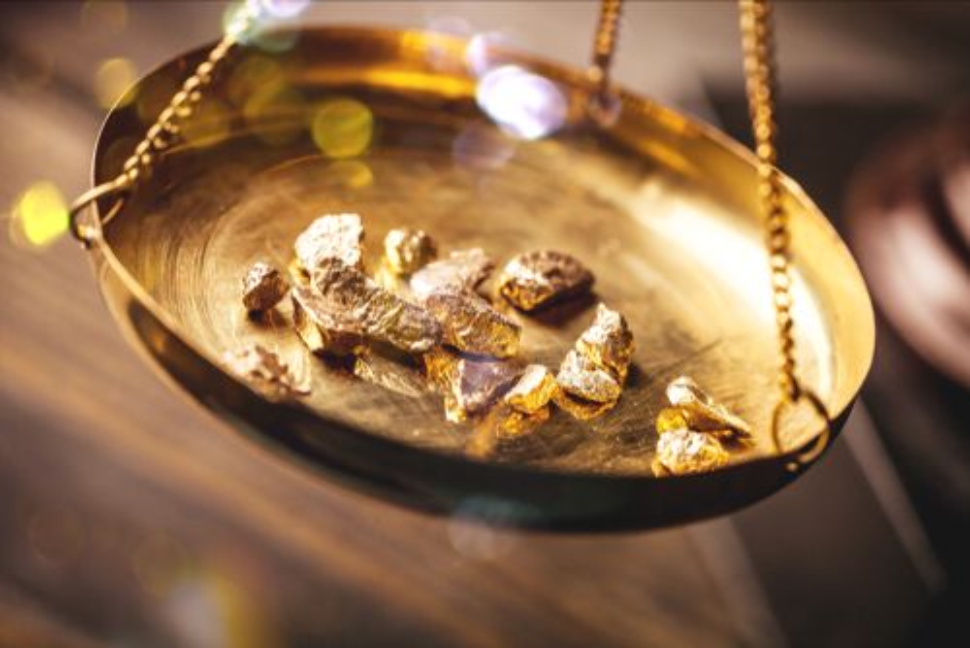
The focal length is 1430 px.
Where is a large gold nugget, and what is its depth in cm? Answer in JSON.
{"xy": [377, 309], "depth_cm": 17.9}
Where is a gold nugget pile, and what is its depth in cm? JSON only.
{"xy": [468, 334], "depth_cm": 18.1}
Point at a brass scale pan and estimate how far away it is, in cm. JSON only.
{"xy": [503, 208], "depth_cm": 21.4}
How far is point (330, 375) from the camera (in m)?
0.17
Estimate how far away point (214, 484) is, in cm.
31.0
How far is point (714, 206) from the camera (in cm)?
21.9
